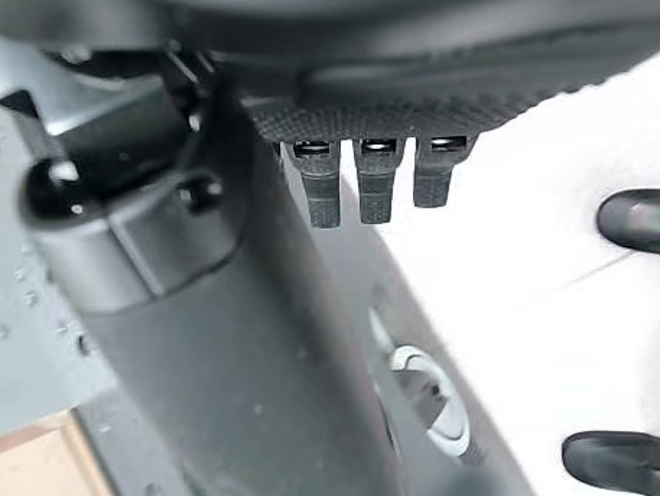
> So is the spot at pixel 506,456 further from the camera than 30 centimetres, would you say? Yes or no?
yes
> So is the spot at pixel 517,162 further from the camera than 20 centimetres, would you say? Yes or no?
yes
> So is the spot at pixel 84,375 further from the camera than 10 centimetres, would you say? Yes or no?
yes
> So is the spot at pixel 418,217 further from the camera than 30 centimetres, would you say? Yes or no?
yes
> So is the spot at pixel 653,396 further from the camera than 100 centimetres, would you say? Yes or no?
no
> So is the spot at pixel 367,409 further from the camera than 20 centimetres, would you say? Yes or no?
no
